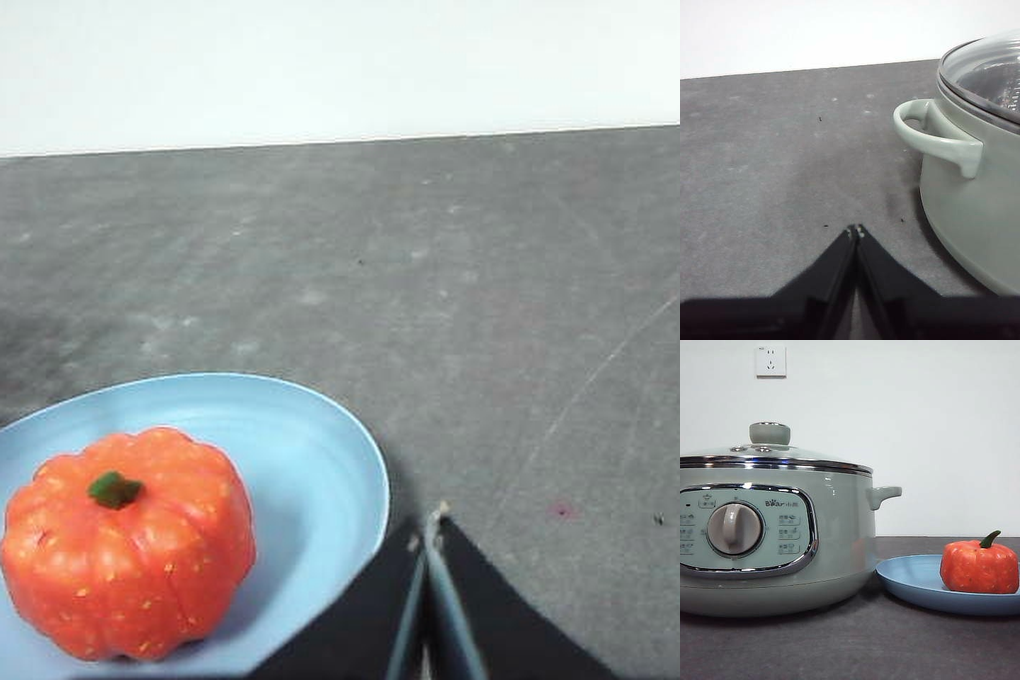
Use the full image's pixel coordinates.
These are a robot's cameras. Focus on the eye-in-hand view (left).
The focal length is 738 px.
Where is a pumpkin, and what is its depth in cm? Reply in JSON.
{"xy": [128, 541], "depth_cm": 22.7}
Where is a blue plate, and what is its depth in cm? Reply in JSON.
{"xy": [322, 477], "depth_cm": 31.9}
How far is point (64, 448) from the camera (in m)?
0.341
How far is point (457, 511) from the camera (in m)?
0.303
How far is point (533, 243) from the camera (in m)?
0.508
